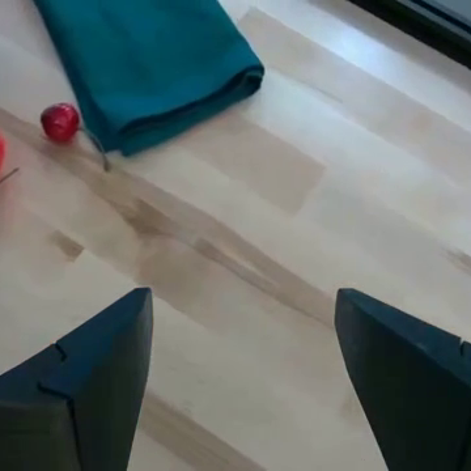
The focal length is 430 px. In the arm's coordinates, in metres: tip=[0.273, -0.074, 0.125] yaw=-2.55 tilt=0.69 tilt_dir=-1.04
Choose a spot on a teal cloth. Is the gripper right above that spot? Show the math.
Teal cloth: at (157, 56)
Going straight down, the gripper lands at: (222, 347)
Error right in the picture ≈ -0.045 m
Error up in the picture ≈ 0.187 m
Picture right, in the arm's axes = (cos(yaw), sin(yaw)) = (cos(-2.55), sin(-2.55)) = (-0.830, -0.558)
Picture up, in the arm's axes = (-sin(yaw), cos(yaw)) = (0.558, -0.830)
Move = error right · picture right + error up · picture up = -0.045 · (-0.830, -0.558) + 0.187 · (0.558, -0.830) = (0.142, -0.130) m
Goal = tip + move = (0.273, -0.074) + (0.142, -0.130) = (0.415, -0.204) m
Length of the move = √(0.142² + (-0.130)²) = 0.193 m
Lined up (within 0.02 m)? 0.193 ≥ 0.02, so no
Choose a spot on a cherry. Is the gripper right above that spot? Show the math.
Cherry: at (62, 117)
Going straight down, the gripper lands at: (222, 347)
Error right in the picture ≈ -0.098 m
Error up in the picture ≈ 0.131 m
Picture right, in the arm's axes = (cos(yaw), sin(yaw)) = (cos(-2.55), sin(-2.55)) = (-0.830, -0.558)
Picture up, in the arm's axes = (-sin(yaw), cos(yaw)) = (0.558, -0.830)
Move = error right · picture right + error up · picture up = -0.098 · (-0.830, -0.558) + 0.131 · (0.558, -0.830) = (0.154, -0.054) m
Goal = tip + move = (0.273, -0.074) + (0.154, -0.054) = (0.427, -0.128) m
Length of the move = √(0.154² + (-0.054)²) = 0.163 m
Lined up (within 0.02 m)? 0.163 ≥ 0.02, so no
